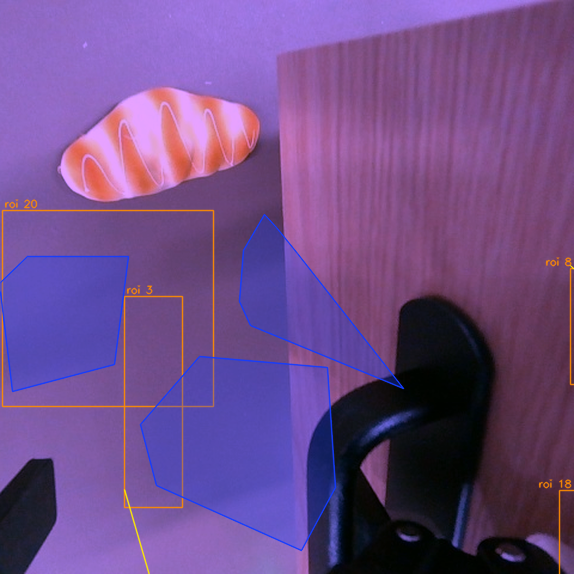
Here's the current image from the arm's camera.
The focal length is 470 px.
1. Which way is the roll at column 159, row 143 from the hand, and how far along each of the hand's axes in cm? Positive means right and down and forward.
(-2.6, -12.3, 14.7)
